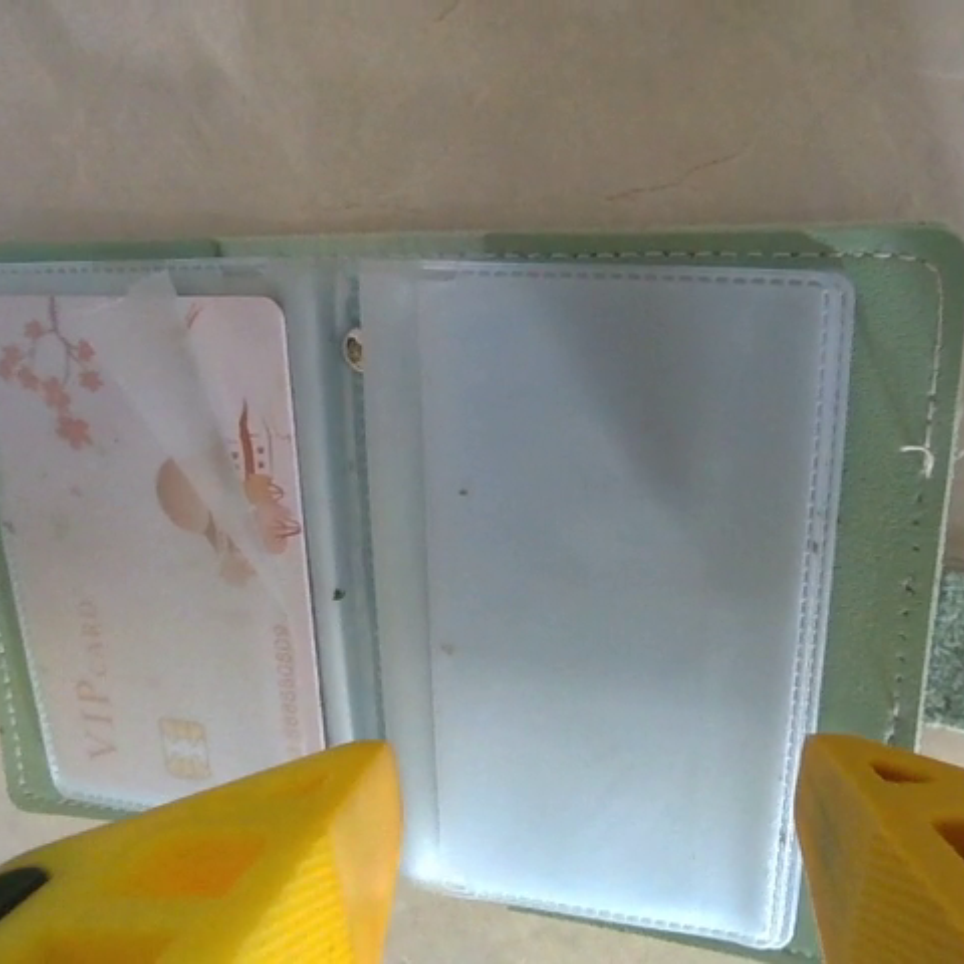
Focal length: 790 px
If x were measured leftward from the right edge, which of the soft sage card holder at [892, 503] and the image centre would have the higher x, the object or the centre? Answer: The centre.
If the robot kept only the right half of the image, would the blossom-printed credit card at [151, 581] still be visible? Answer: No.
Is the left half of the image free of the part of the soft sage card holder at [892, 503]? Answer: Yes.
